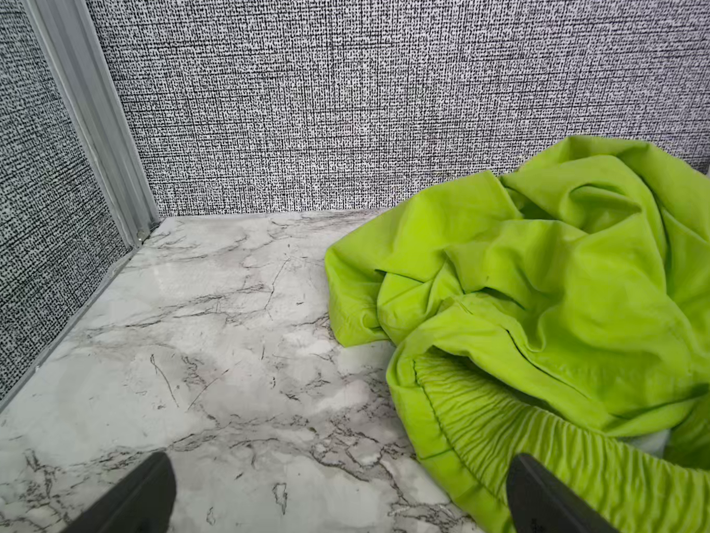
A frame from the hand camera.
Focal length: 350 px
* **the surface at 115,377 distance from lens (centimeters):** 25
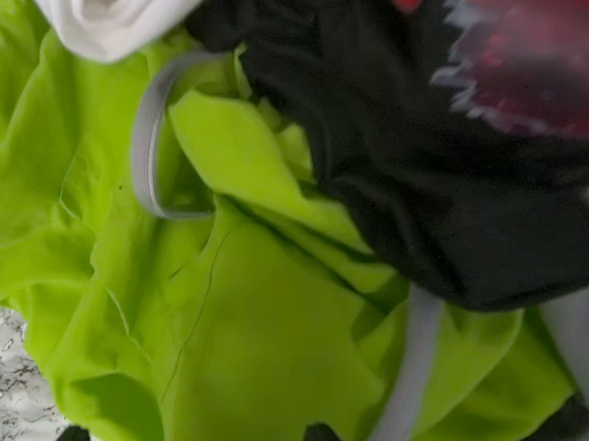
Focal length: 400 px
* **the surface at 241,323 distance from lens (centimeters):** 12
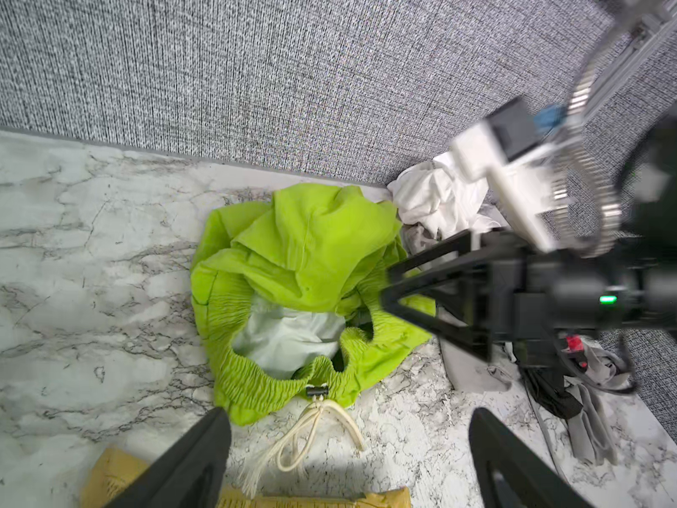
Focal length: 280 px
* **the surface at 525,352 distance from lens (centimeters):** 17
